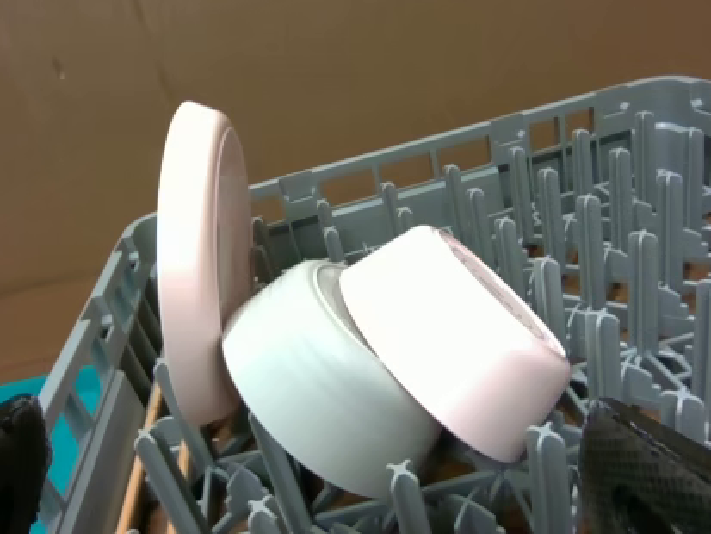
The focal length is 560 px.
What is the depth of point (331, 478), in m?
0.223
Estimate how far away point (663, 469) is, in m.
0.073
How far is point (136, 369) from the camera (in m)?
0.390
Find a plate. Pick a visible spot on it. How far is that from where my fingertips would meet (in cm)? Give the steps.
Where the fingertips would meet: pixel (310, 427), depth ≈ 9.5 cm
Plate: pixel (197, 259), depth ≈ 24.0 cm
Ahead = object depth - fingertip depth = 24.0 - 9.5 = 14.5 cm
Right of the fingertips ≈ -4.9 cm
Down from the fingertips ≈ -1.9 cm
Straight-line distance = sqrt(ahead^2 + right^2 + down^2) = sqrt(14.5^2 + (-4.9)^2 + (-1.9)^2) = 15.4 cm
